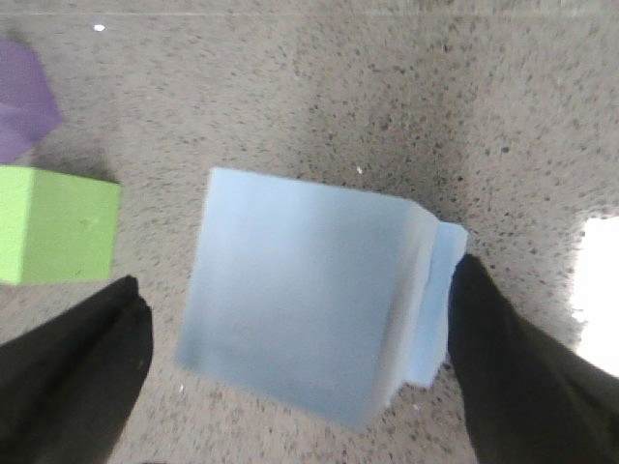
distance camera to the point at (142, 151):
29.3 centimetres.
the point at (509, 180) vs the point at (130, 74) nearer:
The point at (509, 180).
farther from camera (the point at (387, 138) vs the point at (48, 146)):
The point at (48, 146).
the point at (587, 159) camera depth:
20.5 centimetres.
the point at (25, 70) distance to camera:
31.0 centimetres.
